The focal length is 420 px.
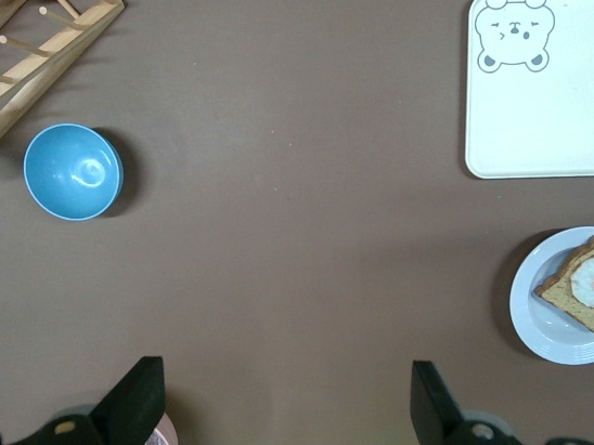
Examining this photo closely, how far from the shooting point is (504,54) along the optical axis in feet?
1.96

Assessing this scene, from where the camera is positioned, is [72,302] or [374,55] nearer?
[374,55]

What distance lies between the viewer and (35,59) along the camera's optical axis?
57.8 cm

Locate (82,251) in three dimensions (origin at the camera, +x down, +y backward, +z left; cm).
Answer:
(4.6, -66.7, 33.4)

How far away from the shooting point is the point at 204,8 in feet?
1.99

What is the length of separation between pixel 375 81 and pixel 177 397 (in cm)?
59.4

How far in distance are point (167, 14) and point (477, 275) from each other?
609mm

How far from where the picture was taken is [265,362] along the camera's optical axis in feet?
2.25

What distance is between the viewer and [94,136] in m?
0.60

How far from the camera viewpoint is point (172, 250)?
662 millimetres

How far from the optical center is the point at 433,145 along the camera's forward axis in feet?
2.04

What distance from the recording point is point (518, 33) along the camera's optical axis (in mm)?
592

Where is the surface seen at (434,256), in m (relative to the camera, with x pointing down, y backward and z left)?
(0.053, -0.648, -0.215)

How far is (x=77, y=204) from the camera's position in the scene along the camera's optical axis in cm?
63.3

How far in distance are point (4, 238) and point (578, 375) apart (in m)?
0.95

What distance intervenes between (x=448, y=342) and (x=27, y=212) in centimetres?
69.3

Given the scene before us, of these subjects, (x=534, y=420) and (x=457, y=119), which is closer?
(x=457, y=119)

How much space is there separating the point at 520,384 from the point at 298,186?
0.49m

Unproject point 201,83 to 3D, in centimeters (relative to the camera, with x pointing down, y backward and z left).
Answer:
(-20.4, -62.2, 14.0)

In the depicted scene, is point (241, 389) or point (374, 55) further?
point (241, 389)

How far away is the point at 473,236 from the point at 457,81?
0.771ft
